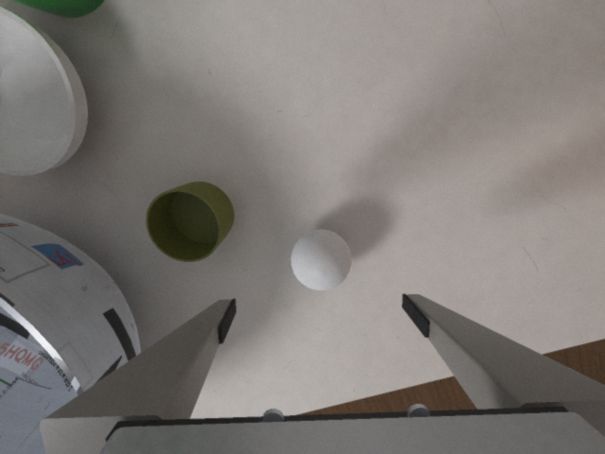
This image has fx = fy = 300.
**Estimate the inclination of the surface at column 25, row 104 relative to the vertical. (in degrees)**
about 90 degrees

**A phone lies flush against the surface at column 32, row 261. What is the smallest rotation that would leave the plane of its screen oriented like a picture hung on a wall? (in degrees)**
about 10 degrees

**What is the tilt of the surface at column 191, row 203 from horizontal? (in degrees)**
about 0 degrees

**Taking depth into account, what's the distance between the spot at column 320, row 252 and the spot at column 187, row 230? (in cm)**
about 10.2 cm

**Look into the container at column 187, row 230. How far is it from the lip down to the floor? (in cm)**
about 2.9 cm

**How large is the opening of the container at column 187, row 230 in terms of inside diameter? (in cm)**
about 4.5 cm

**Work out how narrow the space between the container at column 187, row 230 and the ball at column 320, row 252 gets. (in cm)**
about 4.5 cm

